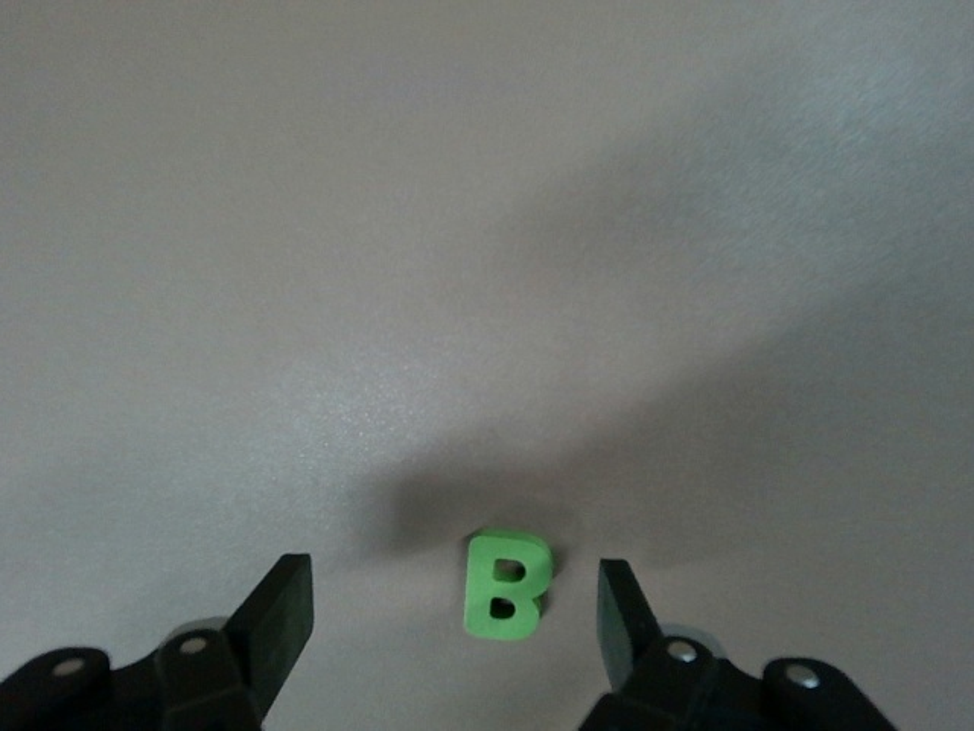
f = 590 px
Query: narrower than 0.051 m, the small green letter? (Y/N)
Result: Y
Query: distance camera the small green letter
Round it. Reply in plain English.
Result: The small green letter sits about 0.18 m away.
